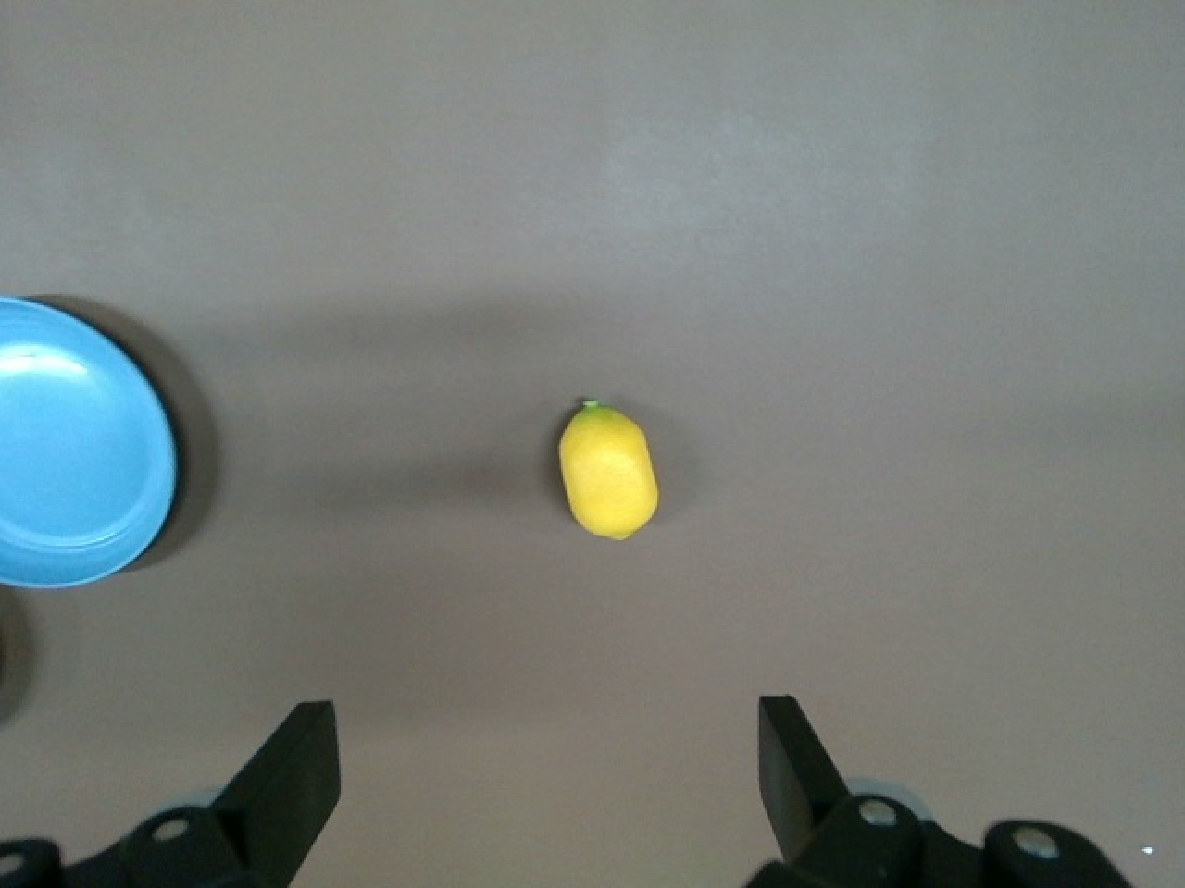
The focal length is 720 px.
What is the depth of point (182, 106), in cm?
43.4
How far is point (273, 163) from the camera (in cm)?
44.4
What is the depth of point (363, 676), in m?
0.54
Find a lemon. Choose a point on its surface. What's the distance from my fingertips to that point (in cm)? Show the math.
Where the fingertips would meet: pixel (549, 707), depth ~ 16.4 cm
Lemon: pixel (606, 470), depth ~ 44.6 cm
Ahead = object depth - fingertip depth = 44.6 - 16.4 = 28.2 cm
Right of the fingertips ~ 1.7 cm
Down from the fingertips ~ -4.5 cm
Total distance = sqrt(ahead**2 + right**2 + down**2) = sqrt(28.2**2 + 1.7**2 + (-4.5)**2) = 28.6 cm
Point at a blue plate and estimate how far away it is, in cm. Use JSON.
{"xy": [87, 452], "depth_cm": 48.5}
